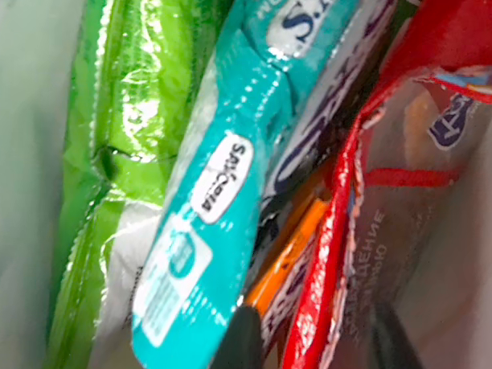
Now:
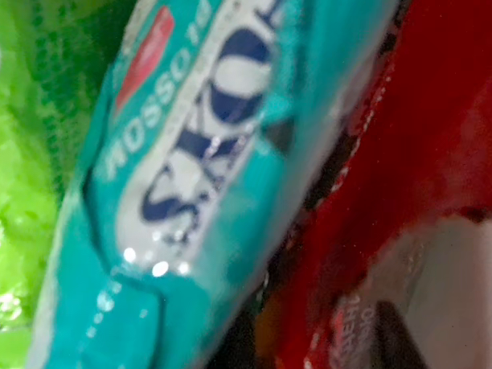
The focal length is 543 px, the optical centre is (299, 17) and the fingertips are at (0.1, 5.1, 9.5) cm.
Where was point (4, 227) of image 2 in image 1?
[159, 85]
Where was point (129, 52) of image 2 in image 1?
out of view
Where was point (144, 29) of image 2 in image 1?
out of view
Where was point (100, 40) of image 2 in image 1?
out of view
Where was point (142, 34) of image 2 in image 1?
out of view
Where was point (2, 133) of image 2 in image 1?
[172, 18]
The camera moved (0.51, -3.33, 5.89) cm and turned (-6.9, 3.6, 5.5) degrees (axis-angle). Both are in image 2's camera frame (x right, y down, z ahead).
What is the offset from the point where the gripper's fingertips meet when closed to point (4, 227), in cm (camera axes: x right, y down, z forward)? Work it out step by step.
Same point in image 1: (159, 85)
Lens distortion: small
Corrected for the turn = (159, 85) rotated by (6.9, -3.6, -5.5) degrees = (128, 35)
Parallax in y = 35 - 227 = -192 px
Pixels from centre = 35 - 17 = 18 px
Depth = (focal length * move down - pixels from centre * move ahead) / parallax = (543 * (-3.33) - 18 * 5.89) / (-192) = (-1808.19 - 106.02) / (-192) = -1914.21 / (-192) = 10.0 cm
Right of the camera ~ -5.5 cm
Down from the camera ~ 3.6 cm
Offset = (right, down, depth) - fingertips = (-5.5, 3.6, 10.0) - (0.1, 5.1, 9.5) = (-5.6, -1.5, 0.5) cm
Between the fingers? no
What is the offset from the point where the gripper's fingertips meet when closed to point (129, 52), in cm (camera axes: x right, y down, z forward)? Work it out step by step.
Same point in image 1: out of view, so can't triangulate
Depth ~ 8.4 cm
Right of the camera = (x - centre x) * depth / focal length = (129 - 299) * 8.4 / 543 = -2.6 cm
Down from the camera = (y - centre y) * depth / focal length = (52 - 17) * 8.4 / 543 = 0.5 cm
Offset = (right, down, depth) - fingertips = (-2.6, 0.5, 8.4) - (0.1, 5.1, 9.5) = (-2.7, -4.6, -1.1) cm
Between the fingers? no
